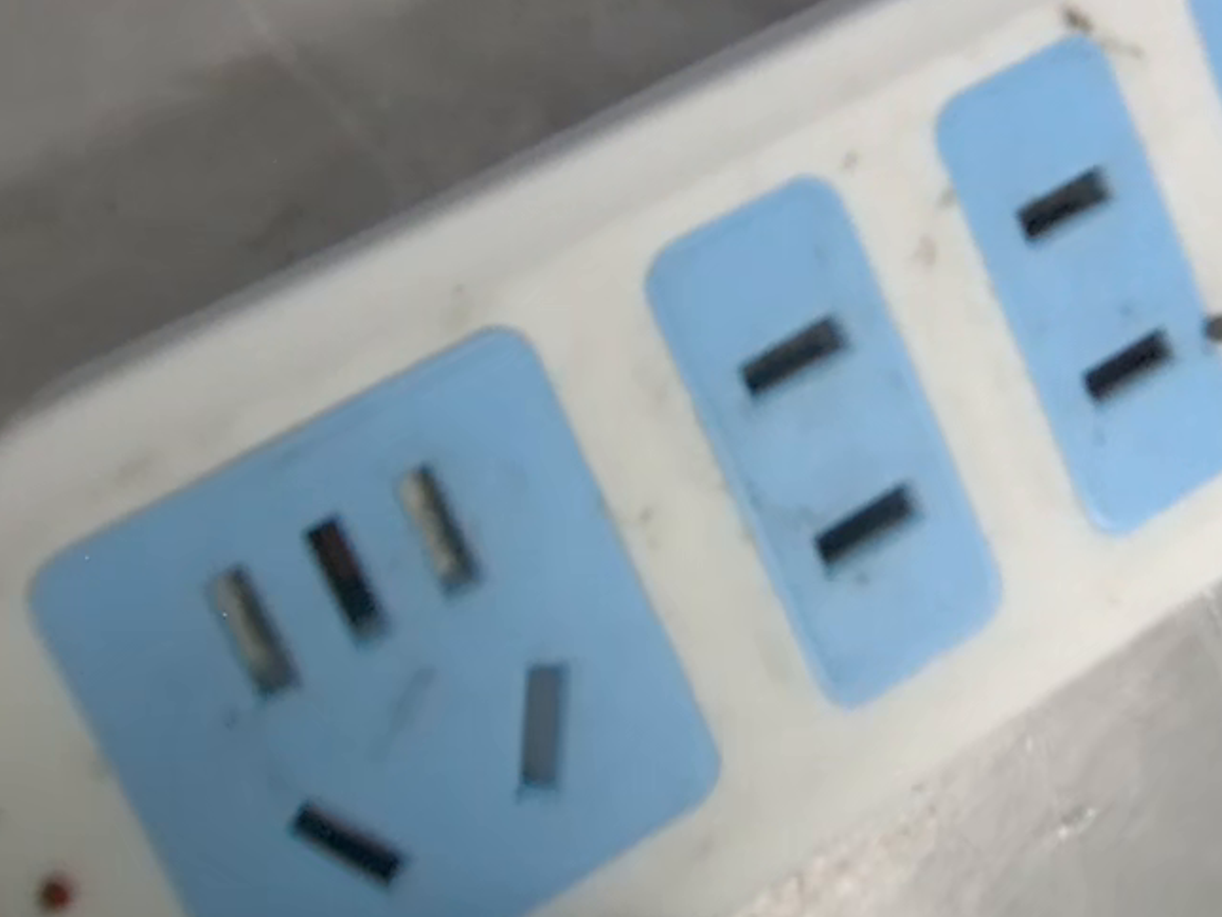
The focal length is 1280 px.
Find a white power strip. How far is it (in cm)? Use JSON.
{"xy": [518, 571], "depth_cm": 8.5}
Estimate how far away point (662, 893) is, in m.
0.087
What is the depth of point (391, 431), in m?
0.082
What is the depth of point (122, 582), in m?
0.078
